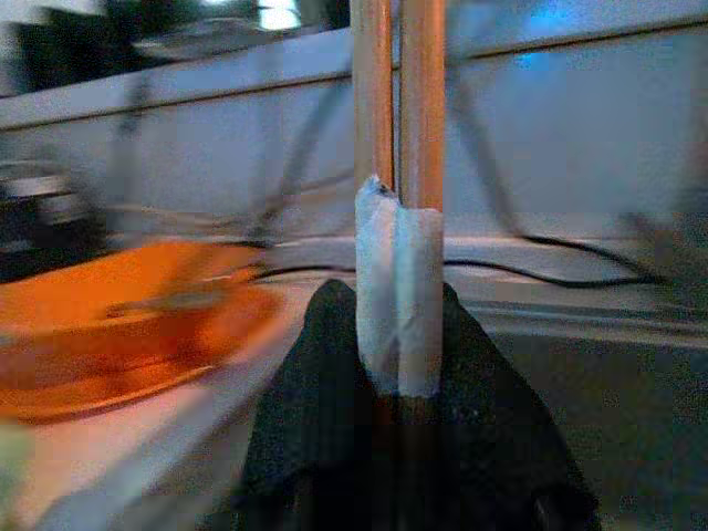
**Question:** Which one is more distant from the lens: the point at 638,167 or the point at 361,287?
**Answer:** the point at 638,167

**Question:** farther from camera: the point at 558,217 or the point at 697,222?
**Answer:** the point at 558,217

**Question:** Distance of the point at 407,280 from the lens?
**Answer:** 6.6 cm

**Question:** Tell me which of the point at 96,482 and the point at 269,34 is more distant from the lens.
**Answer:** the point at 269,34

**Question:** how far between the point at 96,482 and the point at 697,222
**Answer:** 38.9 cm

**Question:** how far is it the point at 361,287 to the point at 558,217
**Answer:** 33.8 cm

